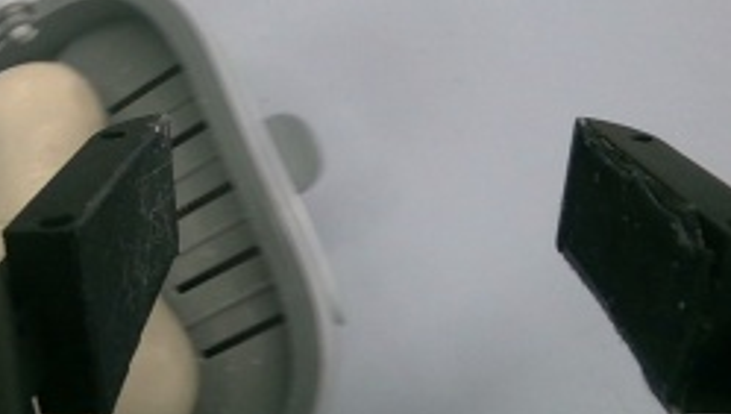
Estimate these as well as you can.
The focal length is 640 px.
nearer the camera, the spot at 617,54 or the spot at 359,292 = The spot at 359,292
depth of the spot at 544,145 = 8.5 inches
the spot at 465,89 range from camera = 8.5 inches
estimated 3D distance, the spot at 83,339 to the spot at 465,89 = 6.5 inches
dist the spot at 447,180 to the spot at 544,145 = 1.4 inches
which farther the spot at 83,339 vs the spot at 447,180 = The spot at 447,180
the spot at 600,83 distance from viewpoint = 8.8 inches
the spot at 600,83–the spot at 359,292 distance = 4.4 inches
